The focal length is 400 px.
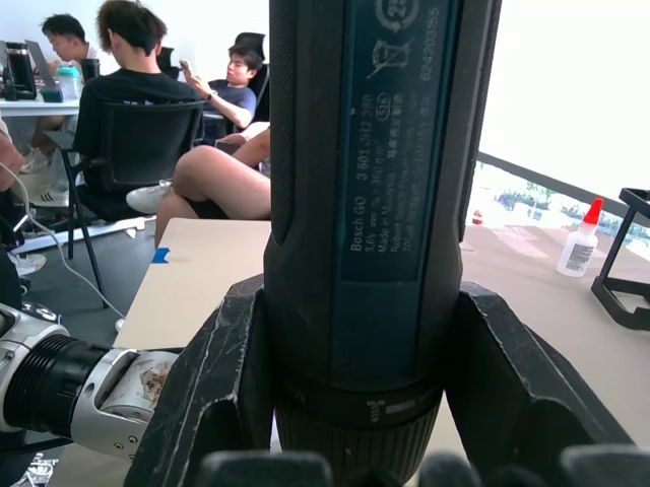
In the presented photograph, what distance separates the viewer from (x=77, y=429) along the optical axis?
230 mm

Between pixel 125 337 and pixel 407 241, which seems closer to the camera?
pixel 407 241

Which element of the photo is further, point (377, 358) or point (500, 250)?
point (500, 250)

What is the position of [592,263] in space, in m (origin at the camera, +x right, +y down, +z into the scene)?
(0.414, 0.035, 0.622)

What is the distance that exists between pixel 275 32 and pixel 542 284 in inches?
23.42

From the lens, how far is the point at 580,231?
0.58 meters

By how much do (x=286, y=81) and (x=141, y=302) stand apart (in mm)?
428

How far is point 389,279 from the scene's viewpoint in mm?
63

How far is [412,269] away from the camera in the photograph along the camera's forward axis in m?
0.06

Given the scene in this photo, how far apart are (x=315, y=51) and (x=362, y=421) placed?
0.206 ft

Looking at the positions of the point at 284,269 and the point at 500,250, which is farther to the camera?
the point at 500,250

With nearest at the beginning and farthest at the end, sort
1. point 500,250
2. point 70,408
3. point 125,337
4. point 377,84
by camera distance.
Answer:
point 377,84 → point 70,408 → point 125,337 → point 500,250

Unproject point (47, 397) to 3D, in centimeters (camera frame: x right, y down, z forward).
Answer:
(-16.5, 9.2, 23.3)

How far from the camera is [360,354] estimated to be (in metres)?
0.07

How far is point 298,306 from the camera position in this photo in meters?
0.07

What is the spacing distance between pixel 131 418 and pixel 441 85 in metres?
0.25

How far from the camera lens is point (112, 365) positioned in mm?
242

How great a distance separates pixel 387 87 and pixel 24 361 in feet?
0.93

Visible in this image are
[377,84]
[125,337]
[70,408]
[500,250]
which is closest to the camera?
[377,84]

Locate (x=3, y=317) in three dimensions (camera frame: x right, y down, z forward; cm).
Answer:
(-21.4, 5.0, 26.1)

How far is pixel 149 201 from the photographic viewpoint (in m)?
1.49

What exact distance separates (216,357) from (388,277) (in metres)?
0.03

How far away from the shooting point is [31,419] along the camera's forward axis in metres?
0.23
